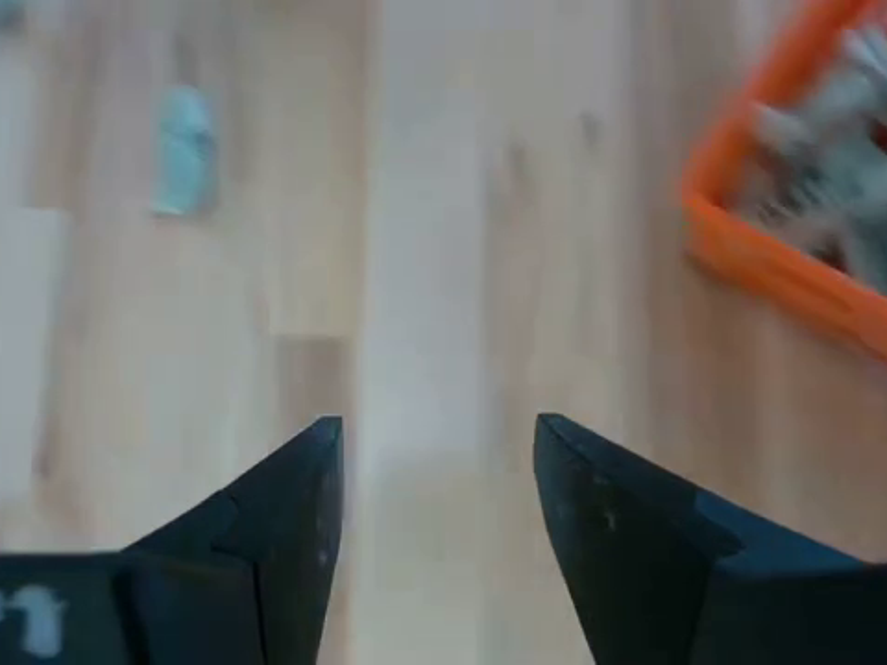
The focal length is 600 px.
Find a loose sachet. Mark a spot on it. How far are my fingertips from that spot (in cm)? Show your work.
Where the fingertips would meet: pixel (445, 443), depth ≈ 11.0 cm
Loose sachet: pixel (183, 152), depth ≈ 23.1 cm
Forward = object depth - fingertip depth = 23.1 - 11.0 = 12.1 cm
Right of the fingertips ≈ -9.0 cm
Down from the fingertips ≈ -9.1 cm
Straight-line distance = sqrt(forward^2 + right^2 + down^2) = sqrt(12.1^2 + (-9.0)^2 + (-9.1)^2) = 17.6 cm
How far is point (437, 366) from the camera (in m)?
0.21
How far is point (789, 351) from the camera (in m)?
0.18
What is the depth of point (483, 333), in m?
0.20
